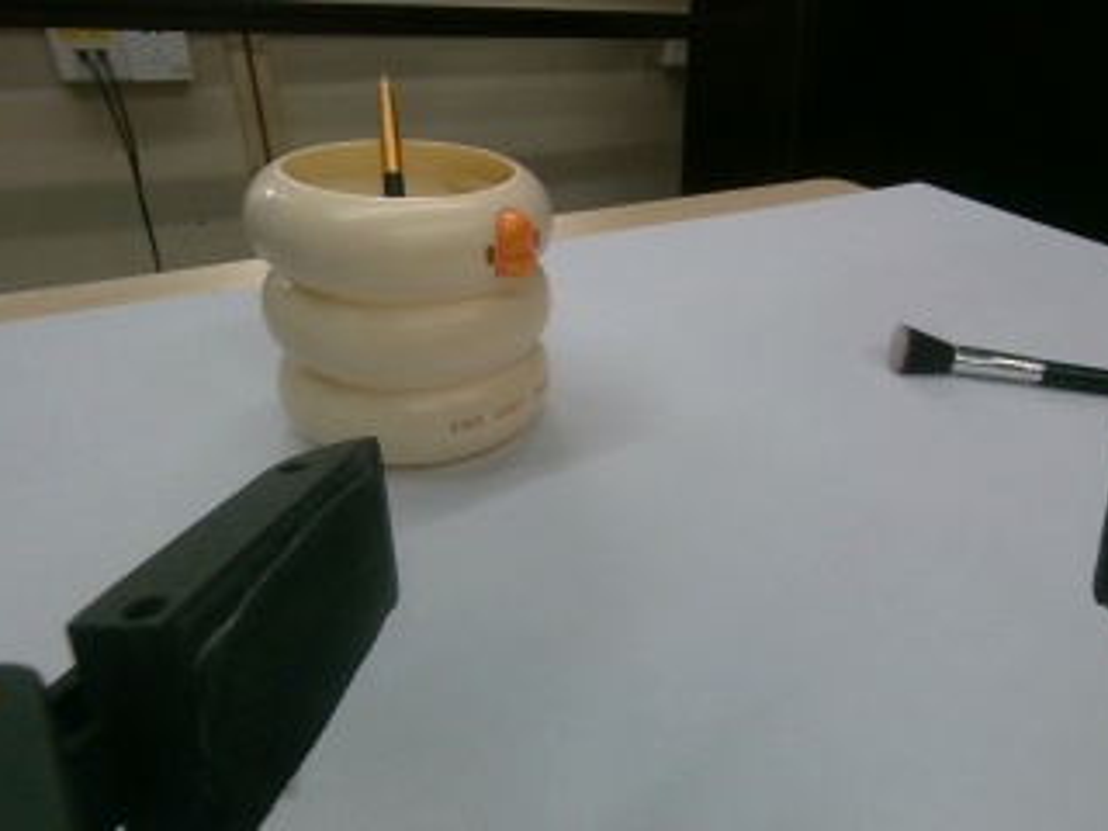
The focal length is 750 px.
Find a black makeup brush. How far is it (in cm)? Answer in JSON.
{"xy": [1037, 365], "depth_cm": 37.9}
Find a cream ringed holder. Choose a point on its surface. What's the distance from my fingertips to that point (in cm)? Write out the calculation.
Where the fingertips would meet: pixel (733, 465), depth ≈ 11.4 cm
Cream ringed holder: pixel (410, 292), depth ≈ 23.9 cm
Ahead = object depth - fingertip depth = 23.9 - 11.4 = 12.5 cm
Right of the fingertips ≈ -9.2 cm
Down from the fingertips ≈ -4.7 cm
Distance = sqrt(ahead^2 + right^2 + down^2) = sqrt(12.5^2 + (-9.2)^2 + (-4.7)^2) = 16.2 cm
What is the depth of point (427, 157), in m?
0.297
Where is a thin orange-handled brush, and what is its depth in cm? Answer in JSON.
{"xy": [392, 136], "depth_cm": 28.7}
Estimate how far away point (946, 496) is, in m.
0.296
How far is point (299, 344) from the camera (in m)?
0.251
